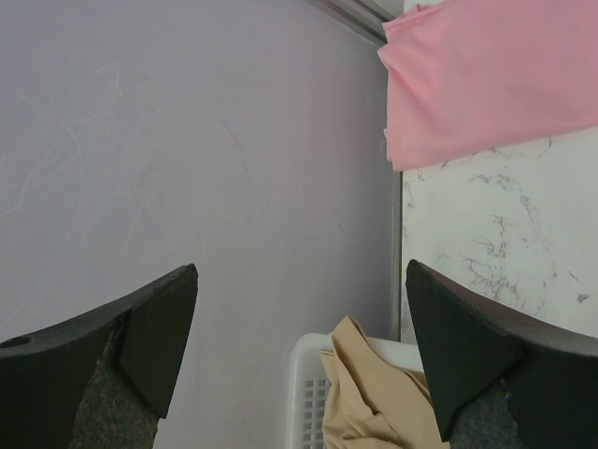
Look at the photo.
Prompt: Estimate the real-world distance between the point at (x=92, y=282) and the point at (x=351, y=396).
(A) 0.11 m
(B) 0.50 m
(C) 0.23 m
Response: C

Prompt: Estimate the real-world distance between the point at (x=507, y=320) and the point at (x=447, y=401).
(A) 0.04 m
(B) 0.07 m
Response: A

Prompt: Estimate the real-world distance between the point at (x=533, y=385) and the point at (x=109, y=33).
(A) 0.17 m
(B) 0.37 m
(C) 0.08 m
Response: B

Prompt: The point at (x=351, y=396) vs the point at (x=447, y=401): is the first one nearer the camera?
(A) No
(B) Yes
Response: A

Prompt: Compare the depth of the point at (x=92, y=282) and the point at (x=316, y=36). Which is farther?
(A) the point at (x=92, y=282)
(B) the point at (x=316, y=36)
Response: B

